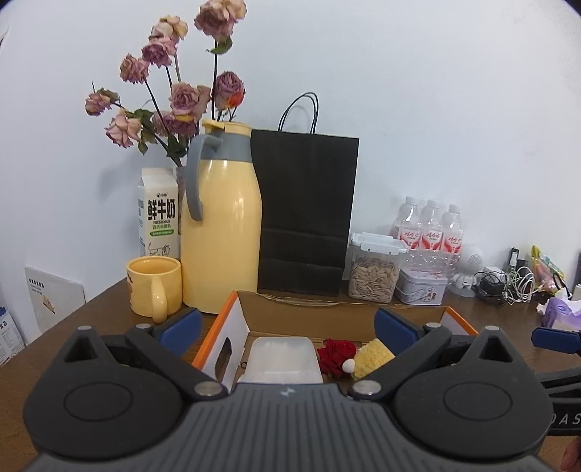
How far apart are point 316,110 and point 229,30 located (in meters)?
0.300

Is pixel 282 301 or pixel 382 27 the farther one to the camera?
pixel 382 27

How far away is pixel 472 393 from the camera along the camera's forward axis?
48 millimetres

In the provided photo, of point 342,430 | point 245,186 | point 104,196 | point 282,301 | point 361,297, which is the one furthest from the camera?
point 104,196

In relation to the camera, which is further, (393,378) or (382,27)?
(382,27)

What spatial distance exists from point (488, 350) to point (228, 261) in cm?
38.1

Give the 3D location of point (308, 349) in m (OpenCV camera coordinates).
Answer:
(0.019, 0.100, 0.240)

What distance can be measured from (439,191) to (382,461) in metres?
0.702

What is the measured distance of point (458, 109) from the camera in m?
0.553

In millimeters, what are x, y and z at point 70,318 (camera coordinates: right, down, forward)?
(-352, 122, 322)

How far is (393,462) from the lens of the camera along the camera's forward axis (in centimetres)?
3.5

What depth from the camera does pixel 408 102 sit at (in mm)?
564

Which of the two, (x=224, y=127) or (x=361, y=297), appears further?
(x=361, y=297)

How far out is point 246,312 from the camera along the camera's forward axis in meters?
0.373

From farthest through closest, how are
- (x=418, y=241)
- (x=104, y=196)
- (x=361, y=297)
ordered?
(x=104, y=196) > (x=418, y=241) > (x=361, y=297)

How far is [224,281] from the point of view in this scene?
1.375 ft

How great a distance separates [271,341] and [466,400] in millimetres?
221

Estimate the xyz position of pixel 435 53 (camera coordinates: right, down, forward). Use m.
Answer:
(0.399, -0.513, 0.519)

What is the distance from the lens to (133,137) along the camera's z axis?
421mm

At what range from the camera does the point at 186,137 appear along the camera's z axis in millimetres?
476

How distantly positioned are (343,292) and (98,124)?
838 millimetres

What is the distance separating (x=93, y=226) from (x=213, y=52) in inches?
25.45

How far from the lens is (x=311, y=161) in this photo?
51.4 cm
